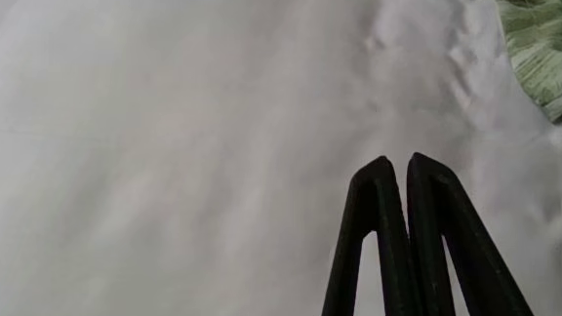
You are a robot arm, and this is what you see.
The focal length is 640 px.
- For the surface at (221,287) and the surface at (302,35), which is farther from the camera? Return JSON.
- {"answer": "surface at (302,35)"}
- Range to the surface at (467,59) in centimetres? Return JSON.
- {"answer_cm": 43.5}
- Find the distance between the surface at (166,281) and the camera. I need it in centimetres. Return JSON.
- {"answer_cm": 31.5}
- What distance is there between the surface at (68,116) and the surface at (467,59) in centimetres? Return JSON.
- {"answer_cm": 26.1}
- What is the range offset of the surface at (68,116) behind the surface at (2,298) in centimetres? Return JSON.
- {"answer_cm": 8.1}
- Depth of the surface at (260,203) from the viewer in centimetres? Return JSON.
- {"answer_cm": 34.7}
